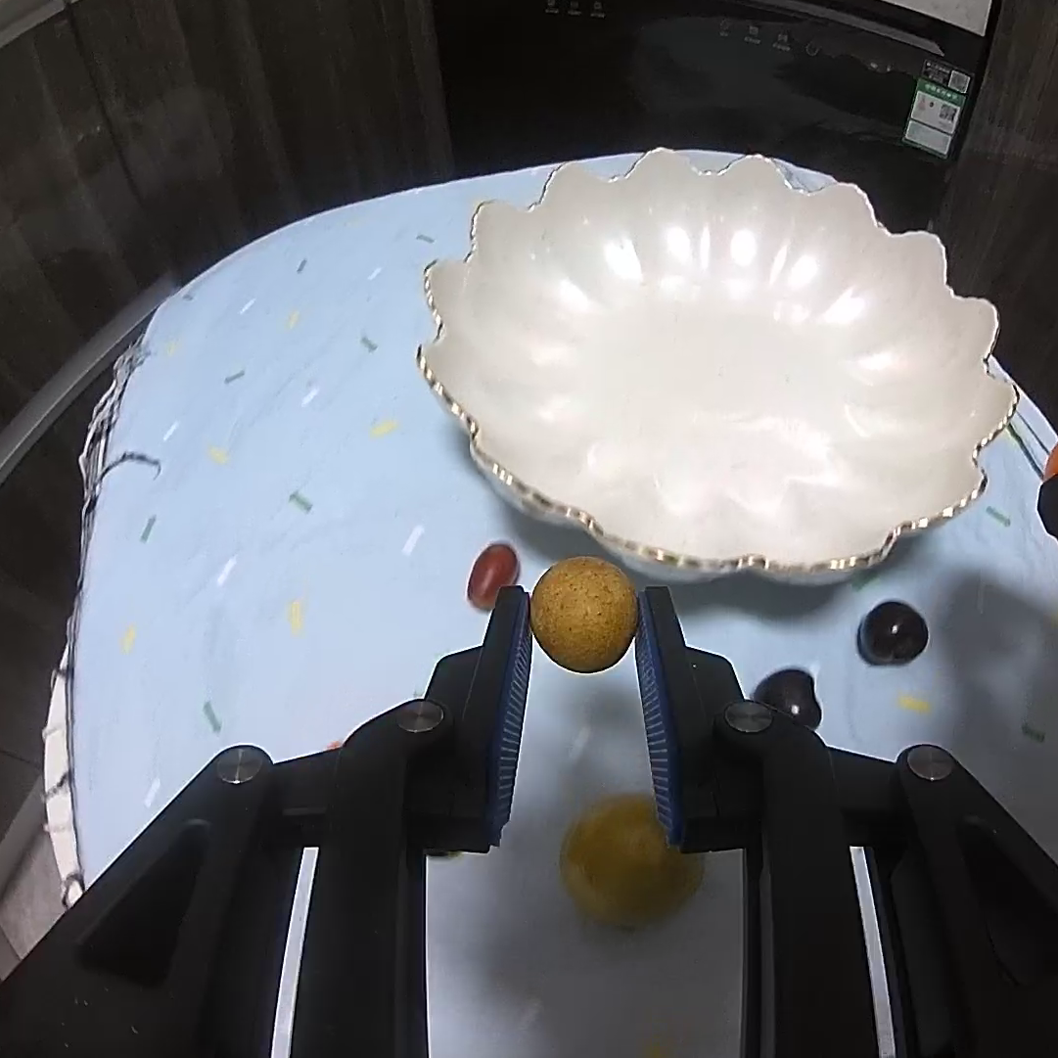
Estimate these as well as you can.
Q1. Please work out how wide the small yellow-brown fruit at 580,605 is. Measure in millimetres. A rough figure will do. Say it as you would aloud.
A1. twenty millimetres

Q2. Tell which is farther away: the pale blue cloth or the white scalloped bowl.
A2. the white scalloped bowl

